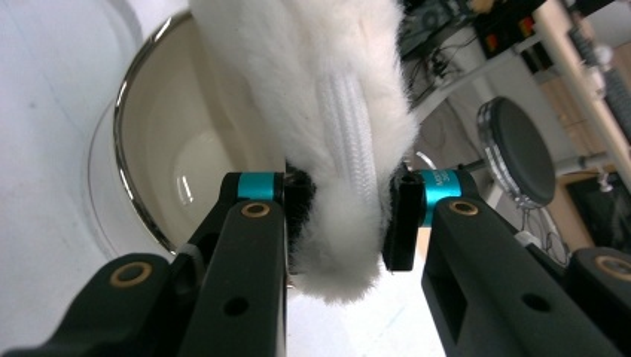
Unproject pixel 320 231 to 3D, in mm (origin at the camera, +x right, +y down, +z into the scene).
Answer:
(2, 15, 93)

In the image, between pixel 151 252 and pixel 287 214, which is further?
pixel 151 252

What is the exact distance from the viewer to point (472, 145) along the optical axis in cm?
178.9

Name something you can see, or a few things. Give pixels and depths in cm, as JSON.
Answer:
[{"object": "bowl", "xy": [159, 171], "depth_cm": 17.0}]

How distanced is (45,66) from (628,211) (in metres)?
2.533

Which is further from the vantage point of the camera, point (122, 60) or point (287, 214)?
point (122, 60)

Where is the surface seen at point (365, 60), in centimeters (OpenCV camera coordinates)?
(1.4, -3.3, 9.1)

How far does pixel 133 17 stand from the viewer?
0.202 m

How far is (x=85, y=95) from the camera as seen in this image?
0.178 metres

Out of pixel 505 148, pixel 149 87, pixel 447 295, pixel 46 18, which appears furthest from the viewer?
pixel 505 148

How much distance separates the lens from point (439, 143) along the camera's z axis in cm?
160.0

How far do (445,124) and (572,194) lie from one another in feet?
3.293

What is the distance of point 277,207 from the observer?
0.078 meters

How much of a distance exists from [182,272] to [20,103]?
0.162m

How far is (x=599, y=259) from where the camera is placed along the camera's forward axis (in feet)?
0.204

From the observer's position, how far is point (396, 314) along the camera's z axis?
260 millimetres

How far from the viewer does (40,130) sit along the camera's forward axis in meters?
0.162

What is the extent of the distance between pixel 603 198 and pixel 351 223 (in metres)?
2.440
